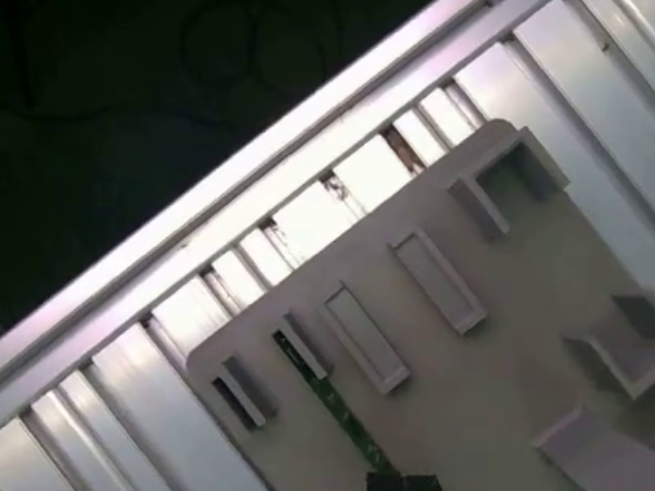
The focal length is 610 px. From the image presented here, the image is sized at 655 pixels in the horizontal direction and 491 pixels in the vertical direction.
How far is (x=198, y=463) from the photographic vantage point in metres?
0.316

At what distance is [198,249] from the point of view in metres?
0.323

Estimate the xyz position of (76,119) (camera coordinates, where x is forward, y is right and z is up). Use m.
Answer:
(1.183, -0.472, 0.237)

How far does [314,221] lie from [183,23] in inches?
38.91

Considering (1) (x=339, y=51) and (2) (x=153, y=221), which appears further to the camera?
(1) (x=339, y=51)

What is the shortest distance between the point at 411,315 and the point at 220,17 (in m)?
1.018

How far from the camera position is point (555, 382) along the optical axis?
0.983 ft

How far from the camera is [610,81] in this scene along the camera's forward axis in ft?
1.031

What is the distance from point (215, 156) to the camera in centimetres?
116.2

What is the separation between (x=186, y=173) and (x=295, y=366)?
934 mm

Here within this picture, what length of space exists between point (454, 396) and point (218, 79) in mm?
988

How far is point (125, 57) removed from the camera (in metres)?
1.184

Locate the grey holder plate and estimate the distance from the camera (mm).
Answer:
(488, 394), 302 mm

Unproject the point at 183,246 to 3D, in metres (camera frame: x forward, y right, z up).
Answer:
(0.326, -0.075, -0.001)

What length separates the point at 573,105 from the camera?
31.4 centimetres

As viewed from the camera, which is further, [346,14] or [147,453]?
[346,14]

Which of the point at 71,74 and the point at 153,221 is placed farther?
the point at 71,74

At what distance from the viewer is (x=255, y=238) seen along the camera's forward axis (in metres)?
0.322
